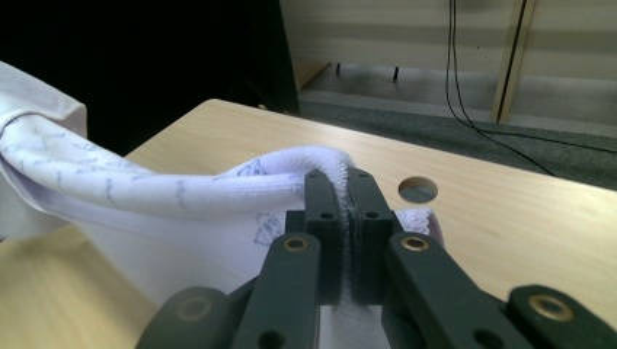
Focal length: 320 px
The estimated depth of the spot at <526, 71> from the camera is 1.29 m.
Taking the spot at <379, 274> as the reference, the spot at <185, 141> is farther away by 0.56 m.
The distance of the spot at <601, 114> from the spot at <533, 325> is about 1.87 m.
The spot at <396, 21> is farther from the camera than the spot at <533, 325> by 1.38 m.
